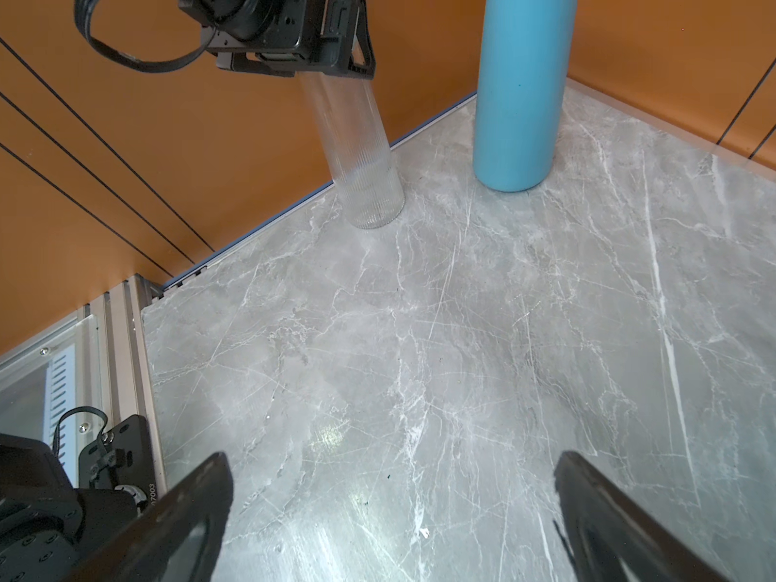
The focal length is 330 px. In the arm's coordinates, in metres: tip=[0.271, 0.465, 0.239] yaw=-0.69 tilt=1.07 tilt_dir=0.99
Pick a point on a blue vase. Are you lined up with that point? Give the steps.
Blue vase: at (519, 101)
Spot straight below the gripper: (442, 500)
Gap right in the image ~ 0.116 m
Gap up in the image ~ 0.311 m
Image right, in the arm's axes = (cos(yaw), sin(yaw)) = (cos(-0.69), sin(-0.69)) = (0.771, -0.637)
Image up, in the arm's axes = (-sin(yaw), cos(yaw)) = (0.637, 0.771)
Move = gap right * image right + gap up * image up = 0.116 * (0.771, -0.637) + 0.311 * (0.637, 0.771) = (0.288, 0.166) m
Goal = tip + move = (0.271, 0.465) + (0.288, 0.166) = (0.559, 0.631) m
Distance to move = sqrt(0.288**2 + 0.166**2) = 0.332 m
Lined up (within 0.02 m)? 0.332 >= 0.02, so no
